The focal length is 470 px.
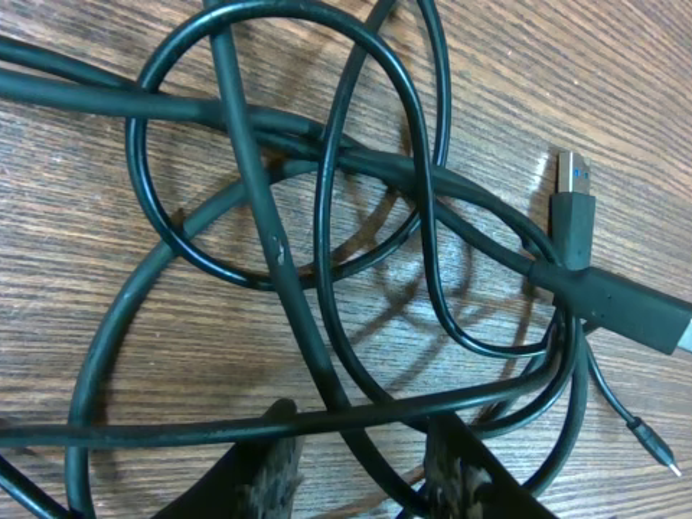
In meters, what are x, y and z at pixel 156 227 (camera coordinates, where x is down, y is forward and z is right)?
(-0.006, 0.093, -0.037)

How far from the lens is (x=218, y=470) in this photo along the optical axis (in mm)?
65

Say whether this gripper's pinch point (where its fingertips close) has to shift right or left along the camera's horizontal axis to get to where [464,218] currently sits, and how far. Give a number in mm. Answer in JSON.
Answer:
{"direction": "right", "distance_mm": 30}

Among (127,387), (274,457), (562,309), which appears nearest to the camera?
(274,457)

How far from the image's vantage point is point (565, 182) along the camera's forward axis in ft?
0.466

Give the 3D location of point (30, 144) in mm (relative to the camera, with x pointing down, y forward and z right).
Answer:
(-21, 86, -57)

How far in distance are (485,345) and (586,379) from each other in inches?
1.51

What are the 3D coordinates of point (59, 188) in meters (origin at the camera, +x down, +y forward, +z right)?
(-0.013, 0.089, -0.053)

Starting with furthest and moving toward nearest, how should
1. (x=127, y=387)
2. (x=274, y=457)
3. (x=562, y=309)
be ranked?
(x=562, y=309), (x=127, y=387), (x=274, y=457)

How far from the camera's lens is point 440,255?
0.131 meters

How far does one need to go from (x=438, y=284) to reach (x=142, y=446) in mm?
77

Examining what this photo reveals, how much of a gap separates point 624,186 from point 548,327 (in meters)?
0.059

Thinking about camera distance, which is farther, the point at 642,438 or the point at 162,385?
the point at 642,438

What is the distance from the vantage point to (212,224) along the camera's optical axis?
0.103 metres

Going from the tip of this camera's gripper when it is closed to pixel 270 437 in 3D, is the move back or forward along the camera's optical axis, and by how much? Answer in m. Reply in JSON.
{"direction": "back", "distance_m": 0.019}

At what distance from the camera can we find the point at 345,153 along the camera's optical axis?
10.5 cm

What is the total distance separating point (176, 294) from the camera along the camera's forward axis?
102 mm

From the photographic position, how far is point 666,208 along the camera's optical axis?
0.579 ft

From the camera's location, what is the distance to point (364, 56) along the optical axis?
103 millimetres

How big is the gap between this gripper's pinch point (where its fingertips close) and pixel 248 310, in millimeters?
37

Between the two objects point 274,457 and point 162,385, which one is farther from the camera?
point 162,385

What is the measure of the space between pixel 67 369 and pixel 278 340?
4.4cm

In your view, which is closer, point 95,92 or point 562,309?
point 95,92

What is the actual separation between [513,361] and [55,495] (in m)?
0.129

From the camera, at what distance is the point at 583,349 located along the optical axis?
0.144 m

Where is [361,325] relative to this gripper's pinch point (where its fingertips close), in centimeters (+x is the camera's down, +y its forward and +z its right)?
(-1.7, 2.9, 0.0)
